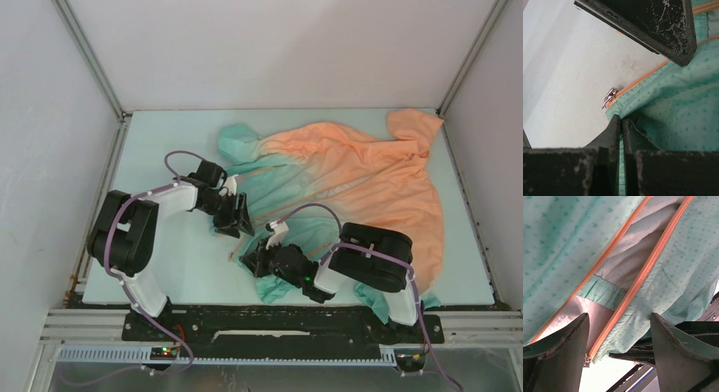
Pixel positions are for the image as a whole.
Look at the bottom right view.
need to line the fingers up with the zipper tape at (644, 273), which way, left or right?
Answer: right
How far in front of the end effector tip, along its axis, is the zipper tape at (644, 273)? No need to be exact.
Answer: 1in
